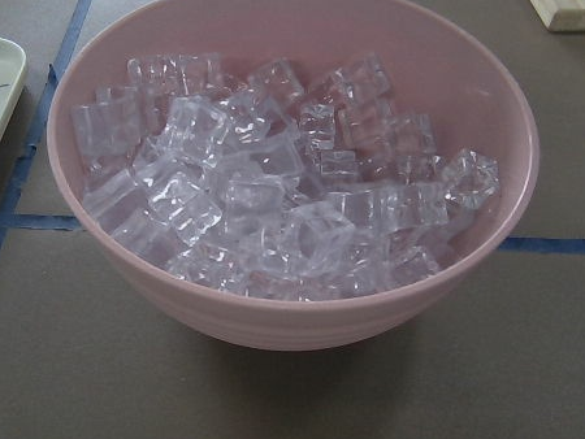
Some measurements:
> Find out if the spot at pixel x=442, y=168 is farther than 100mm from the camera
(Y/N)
Y
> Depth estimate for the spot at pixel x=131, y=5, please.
approximately 466mm
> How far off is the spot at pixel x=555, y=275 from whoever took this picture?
approximately 328mm
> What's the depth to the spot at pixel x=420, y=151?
approximately 308mm
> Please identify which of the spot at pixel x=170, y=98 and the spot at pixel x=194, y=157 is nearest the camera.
the spot at pixel x=194, y=157
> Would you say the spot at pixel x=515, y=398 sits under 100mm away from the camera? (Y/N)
N
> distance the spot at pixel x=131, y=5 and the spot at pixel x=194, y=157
approximately 261mm
